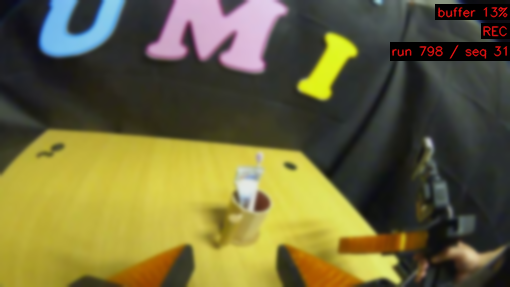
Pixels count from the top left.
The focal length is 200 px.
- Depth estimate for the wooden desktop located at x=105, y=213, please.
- 287 mm
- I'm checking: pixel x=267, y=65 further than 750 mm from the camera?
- No
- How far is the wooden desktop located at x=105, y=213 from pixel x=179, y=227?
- 163 mm
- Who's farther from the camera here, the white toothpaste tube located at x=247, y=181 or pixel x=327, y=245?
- Pixel x=327, y=245
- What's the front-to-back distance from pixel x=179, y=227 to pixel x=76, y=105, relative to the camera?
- 115 mm
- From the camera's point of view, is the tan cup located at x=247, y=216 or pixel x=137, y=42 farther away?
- Pixel x=137, y=42
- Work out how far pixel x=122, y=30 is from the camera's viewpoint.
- 372 mm
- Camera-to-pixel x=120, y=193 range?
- 353 mm
